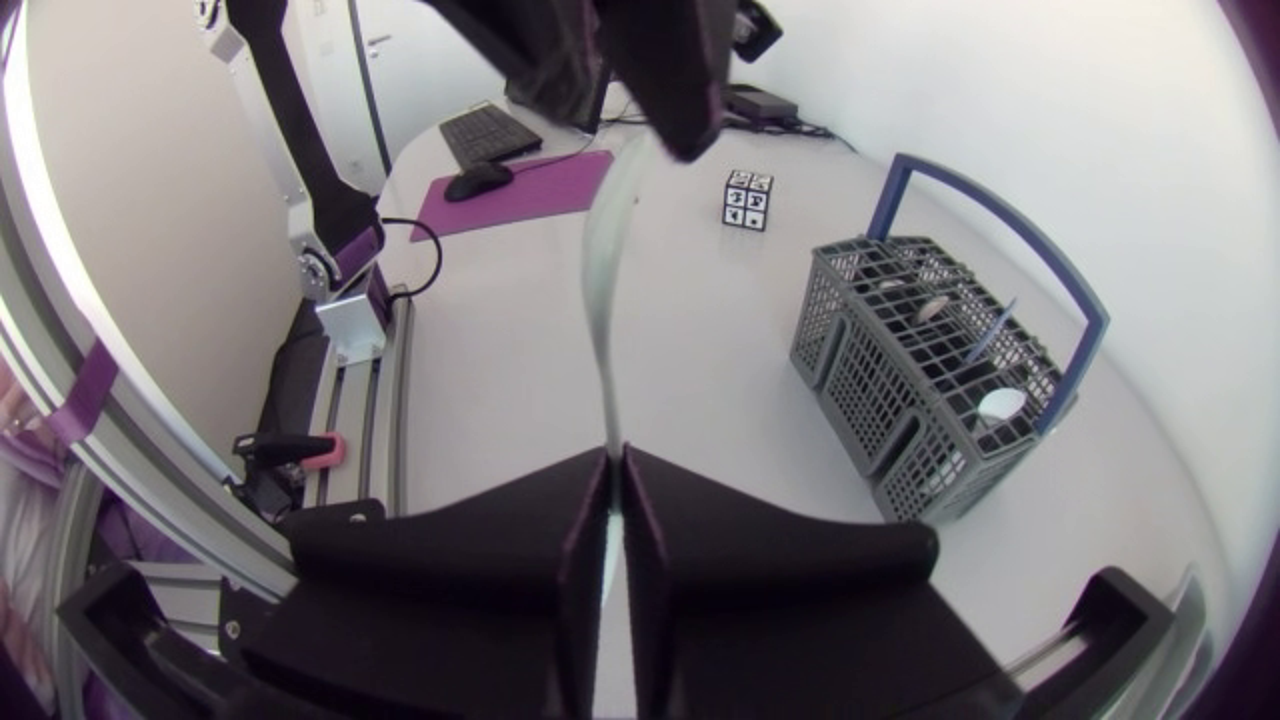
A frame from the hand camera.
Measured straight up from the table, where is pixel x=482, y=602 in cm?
26.0 cm

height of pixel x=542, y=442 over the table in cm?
0.0 cm

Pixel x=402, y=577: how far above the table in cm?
26.3 cm

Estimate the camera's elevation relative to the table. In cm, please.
30.4 cm

